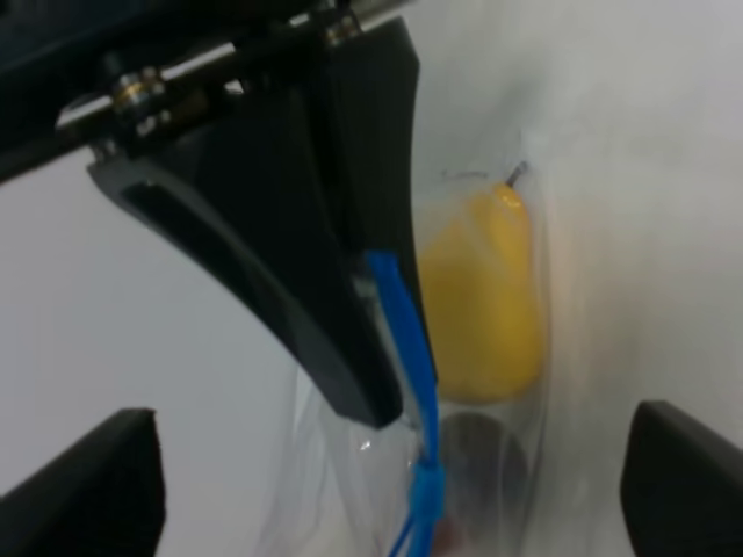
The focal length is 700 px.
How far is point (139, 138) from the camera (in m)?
0.114
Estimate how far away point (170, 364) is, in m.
0.399
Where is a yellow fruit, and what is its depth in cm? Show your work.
Pixel: (483, 319)
Edge pixels: (469, 201), (493, 401)
Apparent size = sqrt((493 - 469)^2 + (401 - 201)^2) = 201 px
True size: about 7.3 cm
Depth = focal length * true size / apparent size = 700 * 7.3 / 201 = 25.4 cm
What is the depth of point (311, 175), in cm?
11.9
